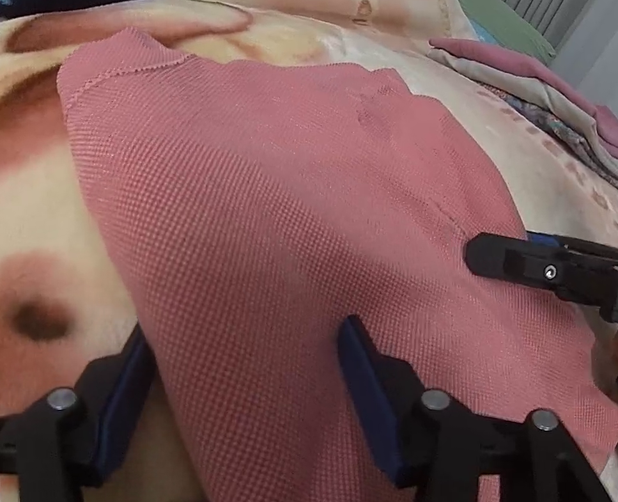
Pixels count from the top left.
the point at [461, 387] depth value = 12.3cm
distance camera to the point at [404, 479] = 7.1cm
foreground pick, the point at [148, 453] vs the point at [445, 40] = the point at [148, 453]
